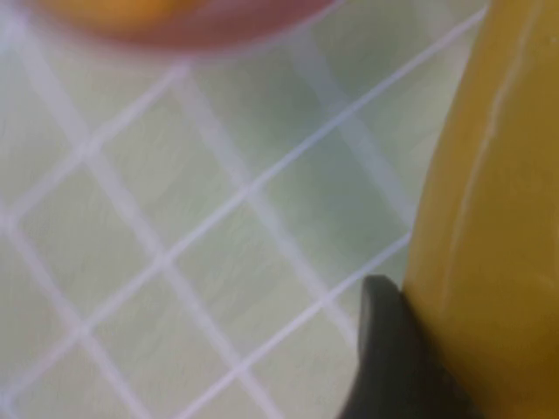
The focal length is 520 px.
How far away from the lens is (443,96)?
0.620 ft

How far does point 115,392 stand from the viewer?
20.1 cm

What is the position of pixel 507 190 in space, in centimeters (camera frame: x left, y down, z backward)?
(-3.6, -0.4, -8.2)

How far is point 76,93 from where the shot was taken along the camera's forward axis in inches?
7.64

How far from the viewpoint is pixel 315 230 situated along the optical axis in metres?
0.193

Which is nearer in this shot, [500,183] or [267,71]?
[500,183]

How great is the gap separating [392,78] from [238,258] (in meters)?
0.086

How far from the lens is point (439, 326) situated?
89mm

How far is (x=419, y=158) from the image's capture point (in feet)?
0.623

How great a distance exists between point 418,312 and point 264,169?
10.9 centimetres

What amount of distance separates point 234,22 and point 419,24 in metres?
0.066

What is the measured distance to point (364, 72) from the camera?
0.189 metres

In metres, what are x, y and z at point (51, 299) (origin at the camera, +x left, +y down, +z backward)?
(0.083, 0.032, -0.201)

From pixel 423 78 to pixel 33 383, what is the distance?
0.185 m

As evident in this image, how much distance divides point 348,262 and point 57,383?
120mm

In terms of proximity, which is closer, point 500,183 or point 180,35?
point 500,183

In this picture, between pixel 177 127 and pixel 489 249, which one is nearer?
pixel 489 249

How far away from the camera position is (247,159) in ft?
0.634

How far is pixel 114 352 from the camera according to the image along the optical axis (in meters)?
0.201

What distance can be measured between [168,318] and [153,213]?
0.132ft

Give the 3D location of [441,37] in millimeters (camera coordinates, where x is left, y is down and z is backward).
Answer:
(-60, -63, -187)
